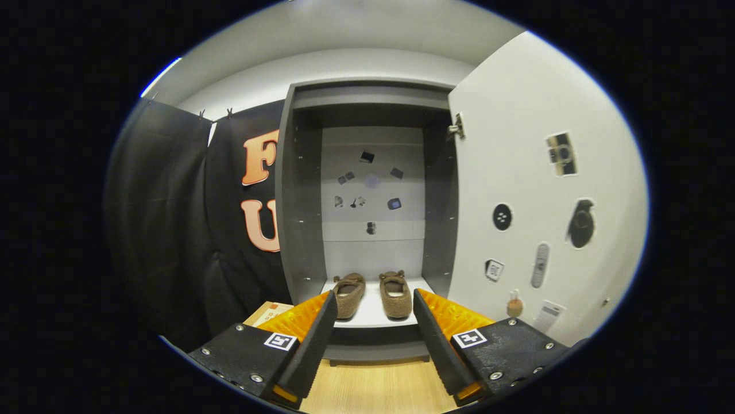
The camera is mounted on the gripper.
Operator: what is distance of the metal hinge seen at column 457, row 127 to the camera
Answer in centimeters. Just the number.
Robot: 28.2
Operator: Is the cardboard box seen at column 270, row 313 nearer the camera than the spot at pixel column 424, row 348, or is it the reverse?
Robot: spot at pixel column 424, row 348
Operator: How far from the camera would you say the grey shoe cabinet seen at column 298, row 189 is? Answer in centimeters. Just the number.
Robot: 36.3
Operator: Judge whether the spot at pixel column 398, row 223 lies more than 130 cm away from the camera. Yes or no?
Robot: no
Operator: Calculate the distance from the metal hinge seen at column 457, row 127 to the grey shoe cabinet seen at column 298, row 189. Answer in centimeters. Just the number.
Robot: 33.7
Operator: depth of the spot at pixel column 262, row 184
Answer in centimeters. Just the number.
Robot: 71.6
